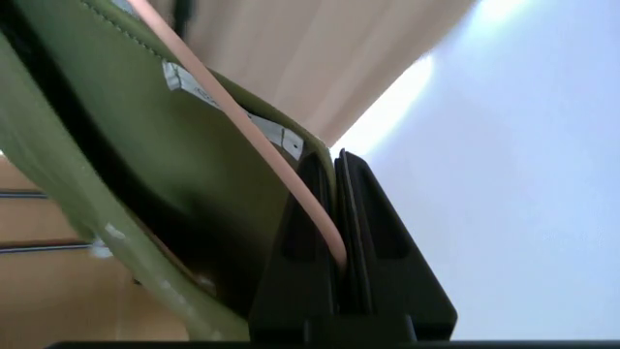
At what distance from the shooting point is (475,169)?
0.804 metres

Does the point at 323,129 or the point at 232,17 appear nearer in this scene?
the point at 232,17

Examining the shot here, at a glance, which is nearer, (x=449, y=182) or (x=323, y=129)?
(x=449, y=182)

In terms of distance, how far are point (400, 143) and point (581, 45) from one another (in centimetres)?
47.7

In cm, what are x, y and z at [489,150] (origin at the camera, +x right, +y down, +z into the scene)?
(45.0, -5.8, 77.3)

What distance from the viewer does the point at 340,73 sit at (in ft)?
3.150

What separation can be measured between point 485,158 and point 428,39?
36.0 centimetres

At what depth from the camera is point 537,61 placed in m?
0.680

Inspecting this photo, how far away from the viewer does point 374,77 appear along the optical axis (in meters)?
0.977

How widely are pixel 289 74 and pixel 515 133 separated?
24.22 inches

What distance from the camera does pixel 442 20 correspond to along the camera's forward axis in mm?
814

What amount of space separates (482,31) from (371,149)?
0.468 m

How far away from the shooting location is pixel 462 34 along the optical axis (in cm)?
80.1

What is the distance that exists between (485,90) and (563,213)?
32.8cm

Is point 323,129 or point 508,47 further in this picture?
point 323,129

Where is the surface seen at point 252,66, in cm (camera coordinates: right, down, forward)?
(-16.0, -30.8, 89.6)

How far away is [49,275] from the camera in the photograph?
83.2 centimetres

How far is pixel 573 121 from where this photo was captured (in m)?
0.636

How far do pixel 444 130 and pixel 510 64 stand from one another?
8.59 inches

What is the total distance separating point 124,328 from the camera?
87.4 cm

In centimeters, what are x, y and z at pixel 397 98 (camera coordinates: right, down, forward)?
(27.9, -23.7, 97.9)
